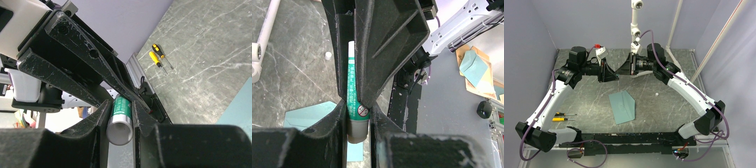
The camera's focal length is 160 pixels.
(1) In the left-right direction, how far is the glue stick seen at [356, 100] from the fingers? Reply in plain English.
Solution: The side-to-side move that centers the gripper on the glue stick seen at [356, 100] is 0.2 cm left.
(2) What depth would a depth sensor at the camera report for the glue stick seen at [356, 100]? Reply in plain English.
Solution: The depth at the glue stick seen at [356, 100] is 11.5 cm.
